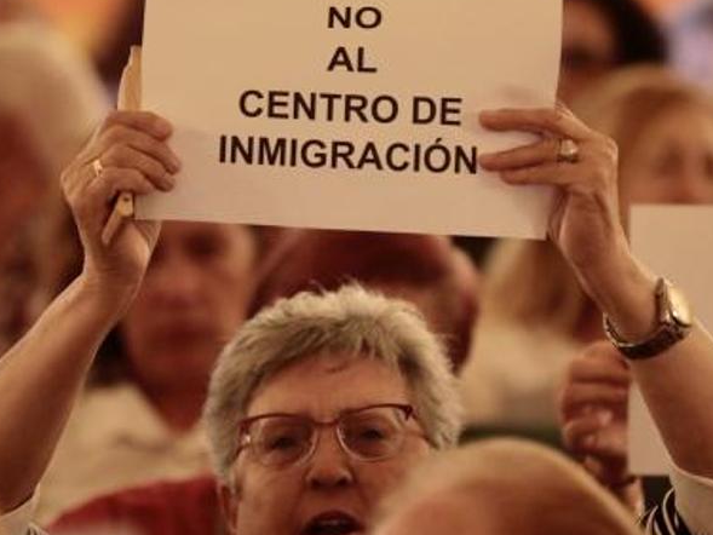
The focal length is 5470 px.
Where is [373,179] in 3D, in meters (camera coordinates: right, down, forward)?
(0.02, -0.11, 6.88)

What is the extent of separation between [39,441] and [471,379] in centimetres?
383

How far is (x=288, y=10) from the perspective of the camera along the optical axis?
7.01 meters

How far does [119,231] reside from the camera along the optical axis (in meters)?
6.77

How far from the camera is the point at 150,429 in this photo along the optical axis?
9.60 meters

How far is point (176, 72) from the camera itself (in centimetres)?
695

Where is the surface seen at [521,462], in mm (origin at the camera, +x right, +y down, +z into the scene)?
(176, 208, 5827)

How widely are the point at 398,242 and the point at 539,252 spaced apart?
7.47 ft

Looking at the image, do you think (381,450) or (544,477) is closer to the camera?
(544,477)

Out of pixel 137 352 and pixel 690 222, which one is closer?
pixel 690 222

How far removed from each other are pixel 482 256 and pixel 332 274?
400 centimetres

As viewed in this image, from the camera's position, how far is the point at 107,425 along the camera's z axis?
9.64 m

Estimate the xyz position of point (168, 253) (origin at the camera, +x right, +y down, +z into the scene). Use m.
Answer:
(-0.33, -0.02, 9.72)

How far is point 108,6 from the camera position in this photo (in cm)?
2027

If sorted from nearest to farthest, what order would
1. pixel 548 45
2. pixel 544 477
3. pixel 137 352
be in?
pixel 544 477 < pixel 548 45 < pixel 137 352

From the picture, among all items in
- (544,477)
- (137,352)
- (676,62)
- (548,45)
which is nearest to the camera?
(544,477)

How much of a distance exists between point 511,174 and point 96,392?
326cm

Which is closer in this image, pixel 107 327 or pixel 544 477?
pixel 544 477

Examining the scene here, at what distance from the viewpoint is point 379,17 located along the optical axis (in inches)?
274

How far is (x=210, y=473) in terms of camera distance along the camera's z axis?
28.4 feet

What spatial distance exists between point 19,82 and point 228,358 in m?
4.72

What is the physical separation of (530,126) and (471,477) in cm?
105

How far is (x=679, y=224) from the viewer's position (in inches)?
311
